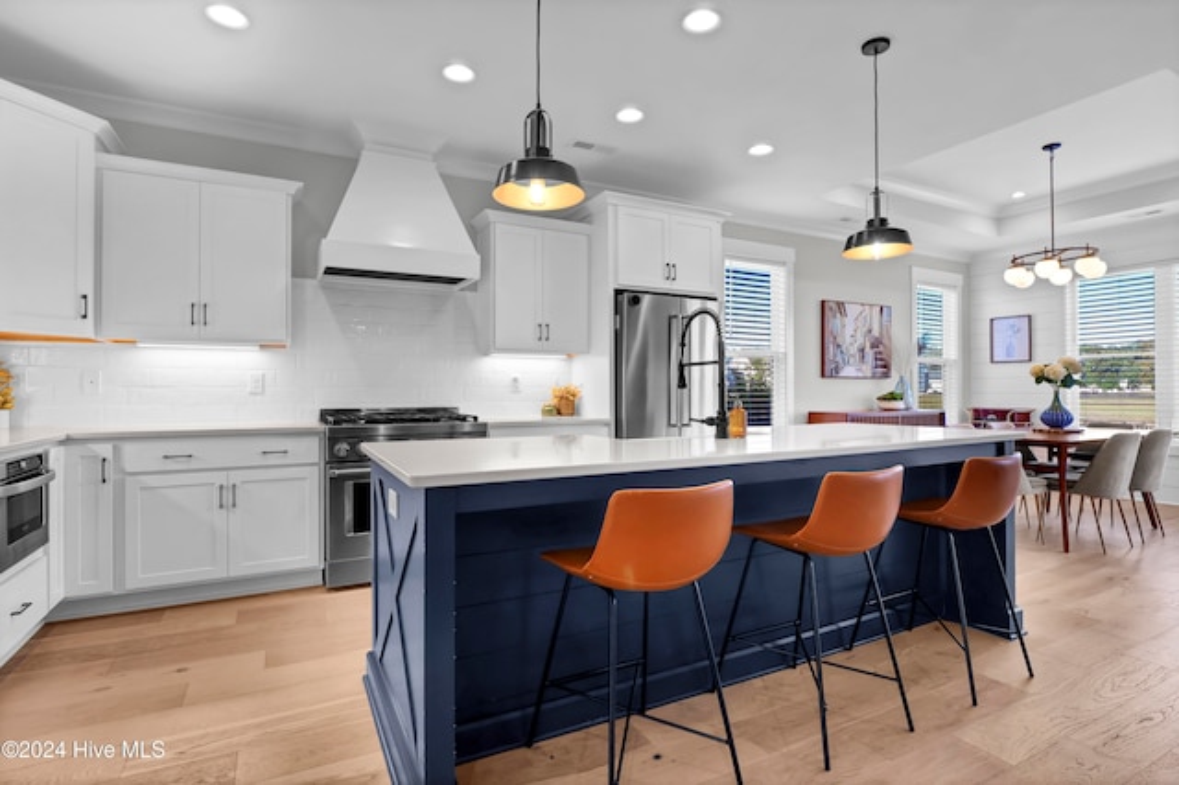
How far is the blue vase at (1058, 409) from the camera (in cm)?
514.8
